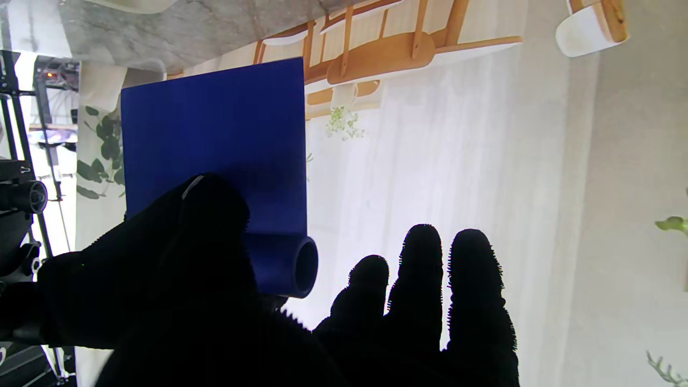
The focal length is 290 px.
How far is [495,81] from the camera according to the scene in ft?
1.034

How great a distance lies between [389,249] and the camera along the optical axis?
364mm

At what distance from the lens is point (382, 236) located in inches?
14.69

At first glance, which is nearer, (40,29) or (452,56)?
(452,56)

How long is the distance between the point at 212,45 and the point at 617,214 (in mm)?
714

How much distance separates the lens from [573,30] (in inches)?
10.97

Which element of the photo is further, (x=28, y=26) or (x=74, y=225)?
(x=74, y=225)

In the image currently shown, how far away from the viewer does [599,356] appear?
0.774ft

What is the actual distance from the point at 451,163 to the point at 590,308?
0.178 meters

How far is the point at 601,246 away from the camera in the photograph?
0.793 ft

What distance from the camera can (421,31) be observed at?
0.380m

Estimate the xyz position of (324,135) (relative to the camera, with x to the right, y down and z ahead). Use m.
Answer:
(-0.018, -0.098, 0.461)

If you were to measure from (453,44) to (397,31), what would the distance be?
0.300 feet

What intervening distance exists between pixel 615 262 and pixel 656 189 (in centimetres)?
6.4

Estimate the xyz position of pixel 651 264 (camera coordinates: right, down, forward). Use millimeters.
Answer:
(243, 51, 222)

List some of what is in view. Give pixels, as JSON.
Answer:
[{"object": "scraper", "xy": [215, 145]}]

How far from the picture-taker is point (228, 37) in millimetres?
585
